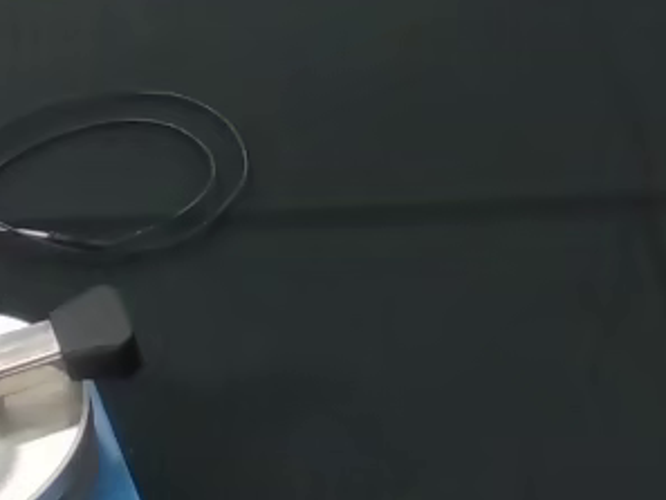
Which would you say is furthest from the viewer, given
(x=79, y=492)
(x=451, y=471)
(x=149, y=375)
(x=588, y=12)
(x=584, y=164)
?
(x=588, y=12)

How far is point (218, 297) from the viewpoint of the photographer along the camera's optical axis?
2.455 feet

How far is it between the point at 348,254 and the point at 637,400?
7.43 inches

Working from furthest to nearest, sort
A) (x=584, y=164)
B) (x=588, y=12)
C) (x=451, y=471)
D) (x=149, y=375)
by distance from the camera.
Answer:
(x=588, y=12)
(x=584, y=164)
(x=149, y=375)
(x=451, y=471)

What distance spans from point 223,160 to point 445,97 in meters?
0.152

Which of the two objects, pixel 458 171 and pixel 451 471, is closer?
pixel 451 471

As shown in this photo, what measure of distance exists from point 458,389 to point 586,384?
6.4 centimetres

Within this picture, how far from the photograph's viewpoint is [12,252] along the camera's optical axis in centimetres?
78.9

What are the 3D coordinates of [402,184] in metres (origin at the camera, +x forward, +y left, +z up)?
(0.817, -0.041, 0.039)

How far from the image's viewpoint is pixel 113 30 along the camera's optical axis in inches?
38.25

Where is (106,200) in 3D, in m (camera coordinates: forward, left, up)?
(0.821, 0.133, 0.029)

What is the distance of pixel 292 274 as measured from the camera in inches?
29.90

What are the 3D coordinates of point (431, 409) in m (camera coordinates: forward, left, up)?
(0.674, -0.049, -0.079)

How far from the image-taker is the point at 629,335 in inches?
27.78

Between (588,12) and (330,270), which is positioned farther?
(588,12)

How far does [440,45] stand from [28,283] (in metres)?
0.335

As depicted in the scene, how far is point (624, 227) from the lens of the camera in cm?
77.3

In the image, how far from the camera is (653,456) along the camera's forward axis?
64.2cm

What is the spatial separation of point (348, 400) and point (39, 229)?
23.0 cm

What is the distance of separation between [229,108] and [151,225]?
12.4cm

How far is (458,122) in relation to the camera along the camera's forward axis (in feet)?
2.838

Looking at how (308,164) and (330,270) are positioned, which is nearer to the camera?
(330,270)

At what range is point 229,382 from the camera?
0.697 metres
